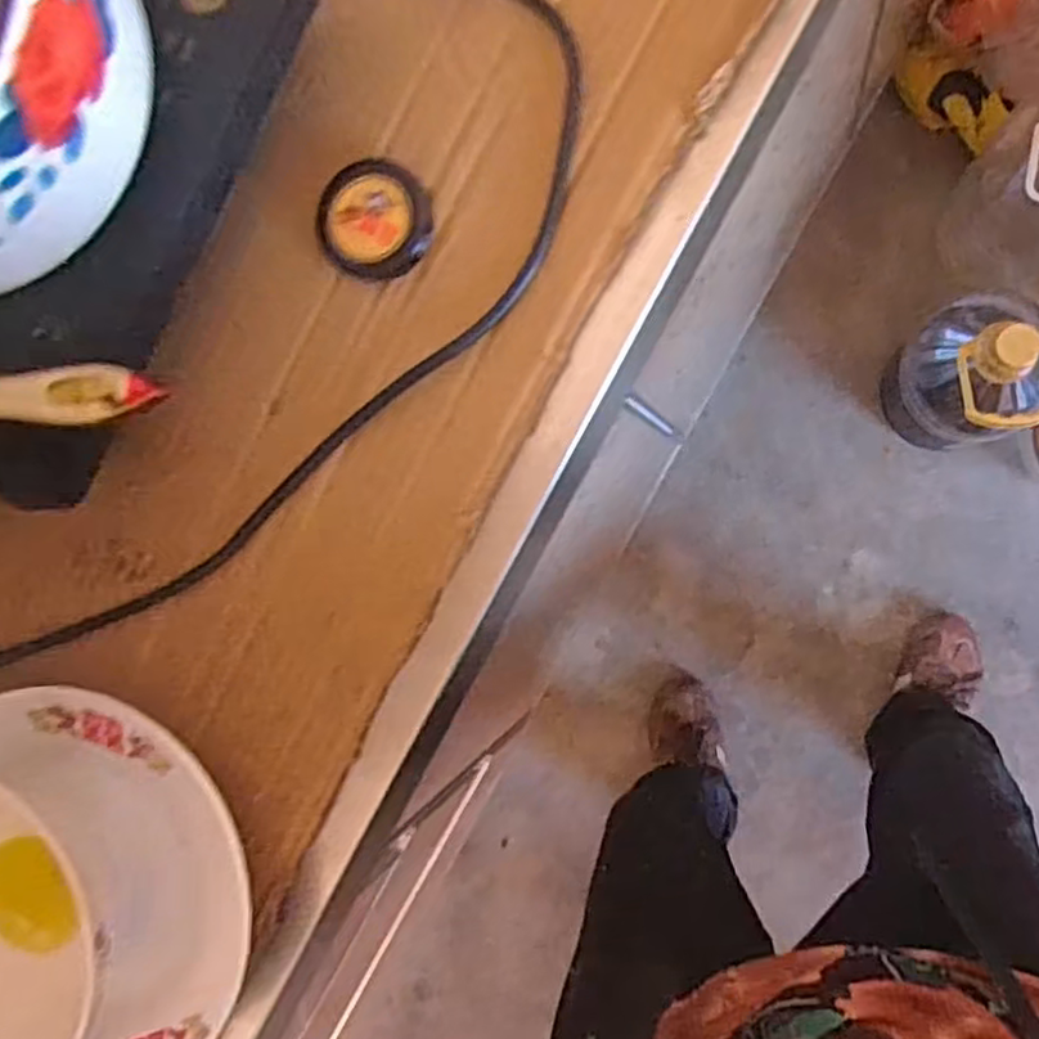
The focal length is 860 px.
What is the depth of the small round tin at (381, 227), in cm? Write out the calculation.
Opposite edges: (374, 157), (374, 282)
Real size ~ 5.8 cm
Size in the image = 282 - 157 = 125 px
Depth = focal length * real size / size in the image = 860 * 5.8 / 125 = 39.9 cm
